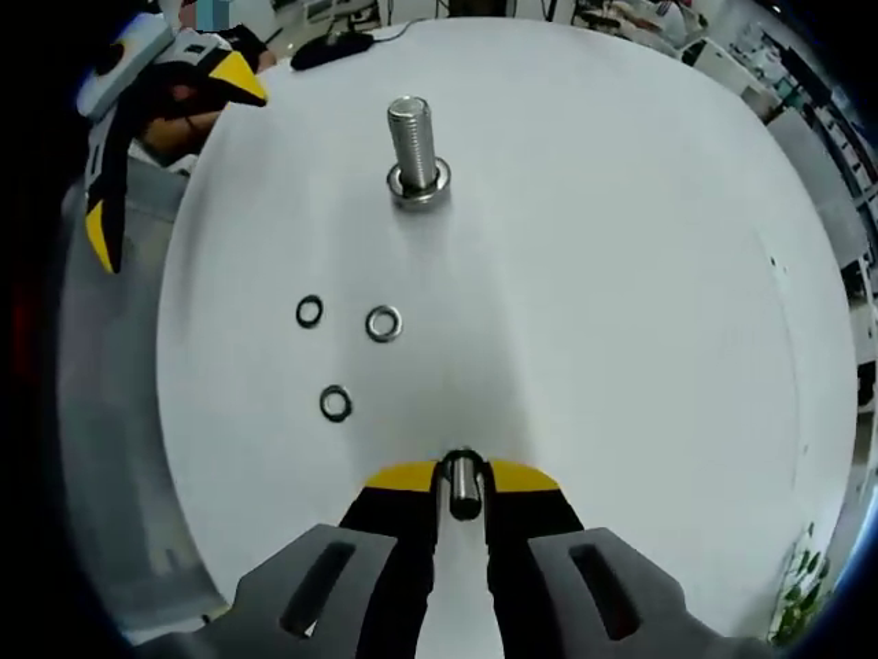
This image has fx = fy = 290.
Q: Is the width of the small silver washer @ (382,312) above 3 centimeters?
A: No.
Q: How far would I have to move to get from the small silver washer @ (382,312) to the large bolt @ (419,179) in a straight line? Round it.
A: About 7 centimeters.
